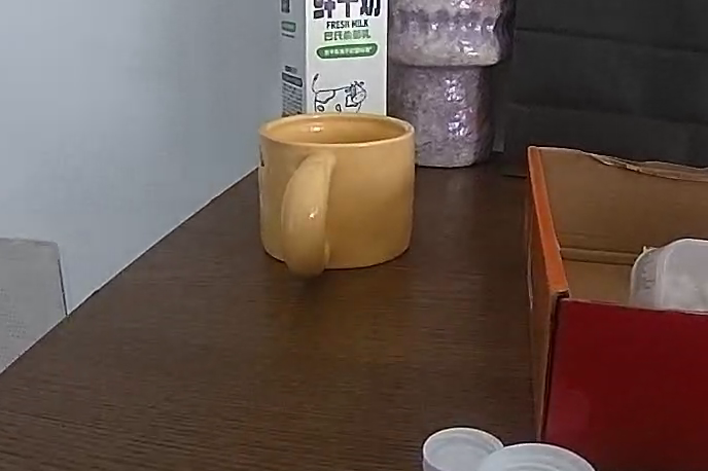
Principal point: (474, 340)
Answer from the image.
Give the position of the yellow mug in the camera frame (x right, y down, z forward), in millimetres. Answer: [-72, -81, 416]
